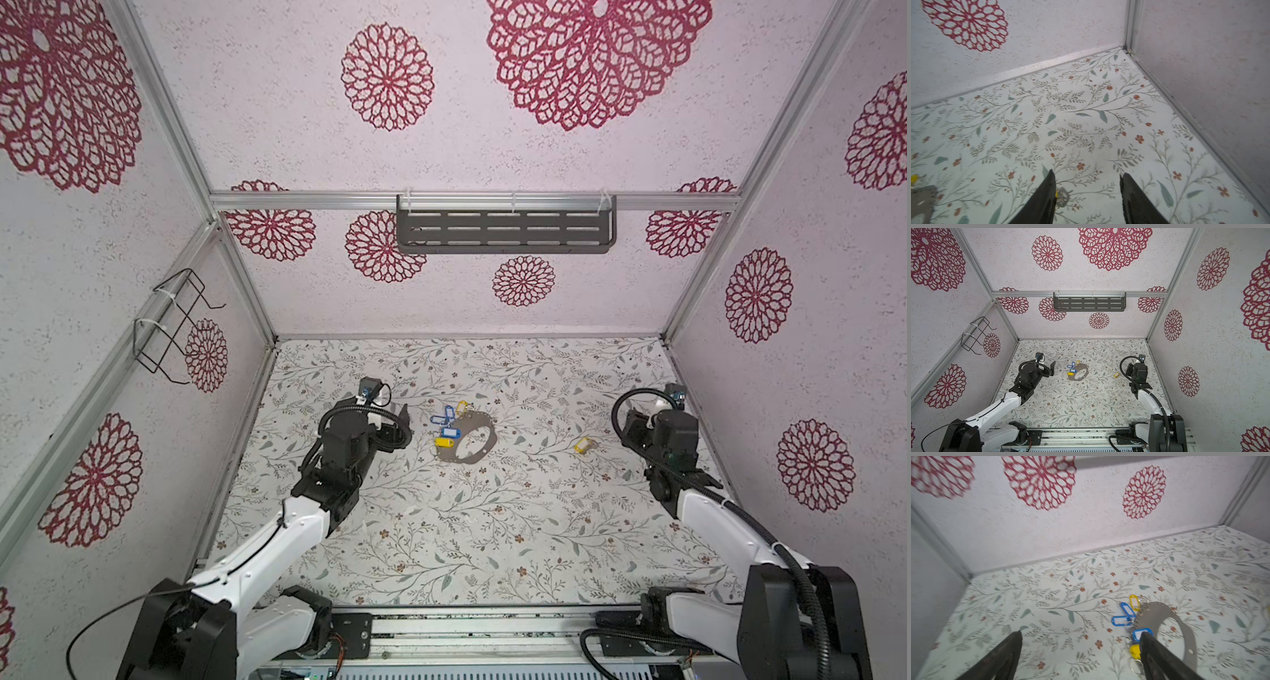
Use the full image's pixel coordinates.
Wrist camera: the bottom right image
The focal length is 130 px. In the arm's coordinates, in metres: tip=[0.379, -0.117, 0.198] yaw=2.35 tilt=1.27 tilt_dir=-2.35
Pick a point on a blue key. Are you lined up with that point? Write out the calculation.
Blue key: pixel (1121, 620)
Spot straight below the gripper: (1083, 679)
Error right in the picture ≈ 0.096 m
Error up in the picture ≈ 0.105 m
Picture right, in the arm's axes = (cos(yaw), sin(yaw)) = (cos(2.35), sin(2.35)) = (-0.703, 0.711)
Picture up, in the arm's axes = (-sin(yaw), cos(yaw)) = (-0.711, -0.703)
Move = error right · picture right + error up · picture up = 0.096 · (-0.703, 0.711) + 0.105 · (-0.711, -0.703) = (-0.142, -0.006) m
New position = tip + move = (0.379, -0.117) + (-0.142, -0.006) = (0.237, -0.123) m
Length of the move = √((-0.142)² + (-0.006)²) = 0.142 m
Lined up (within 0.02 m)? 0.142 ≥ 0.02, so no
